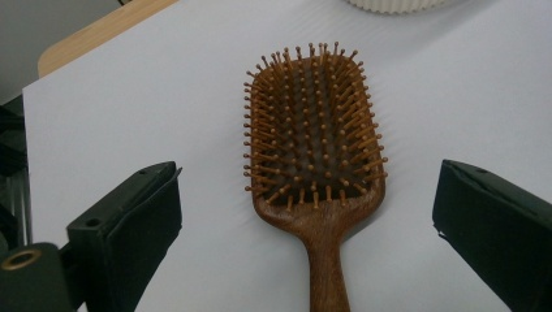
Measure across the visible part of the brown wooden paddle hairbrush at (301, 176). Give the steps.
True size ≈ 8.1 cm
Edges: (249, 176), (386, 176)
Apparent size = 386 - 249 = 137 px
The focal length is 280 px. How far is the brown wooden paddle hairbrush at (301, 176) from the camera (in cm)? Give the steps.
Distance from the camera = focal length × true size / apparent size = 280 × 8.1 / 137 = 16.6 cm
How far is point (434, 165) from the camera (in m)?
0.178
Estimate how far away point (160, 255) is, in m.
0.081
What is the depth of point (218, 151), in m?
0.219
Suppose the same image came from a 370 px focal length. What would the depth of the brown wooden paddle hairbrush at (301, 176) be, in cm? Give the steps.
Distance from the camera = focal length × true size / apparent size = 370 × 8.1 / 137 = 21.9 cm
